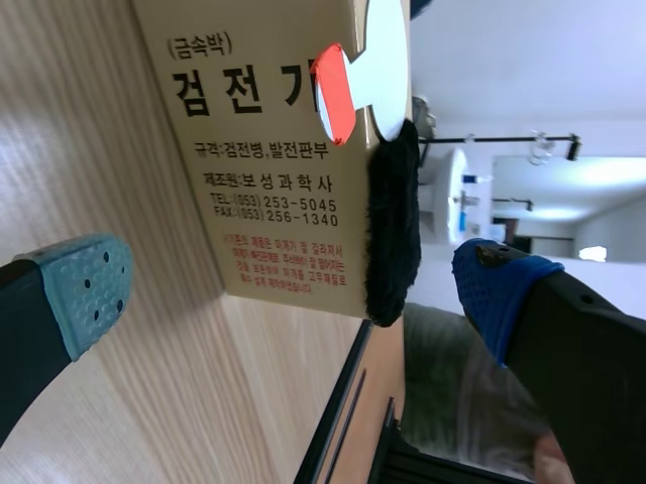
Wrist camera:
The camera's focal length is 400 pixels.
- Which is further into the scene, the point at x=359, y=428 or the point at x=281, y=443?
= point at x=359, y=428
- Which one is closer up, the point at x=557, y=305 or the point at x=516, y=145?
= point at x=557, y=305
- Between the point at x=608, y=26 and the point at x=102, y=94, which is nearer the lens?
= point at x=102, y=94
